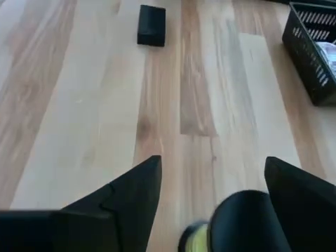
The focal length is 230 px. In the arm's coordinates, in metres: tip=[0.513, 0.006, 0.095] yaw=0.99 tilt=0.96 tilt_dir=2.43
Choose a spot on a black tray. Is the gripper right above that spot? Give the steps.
Black tray: at (316, 78)
Where the gripper would land: (182, 215)
Offset right in the image ≈ 0.156 m
Offset up in the image ≈ 0.160 m
Image right, in the arm's axes = (cos(yaw), sin(yaw)) = (cos(0.99), sin(0.99)) = (0.549, 0.836)
Image up, in the arm's axes = (-sin(yaw), cos(yaw)) = (-0.836, 0.549)
Move = offset right · image right + offset up · image up = 0.156 · (0.549, 0.836) + 0.160 · (-0.836, 0.549) = (-0.048, 0.218) m
New position = tip + move = (0.513, 0.006) + (-0.048, 0.218) = (0.465, 0.224) m
Length of the move = √((-0.048)² + 0.218²) = 0.223 m
Lined up (within 0.02 m)? 0.223 ≥ 0.02, so no
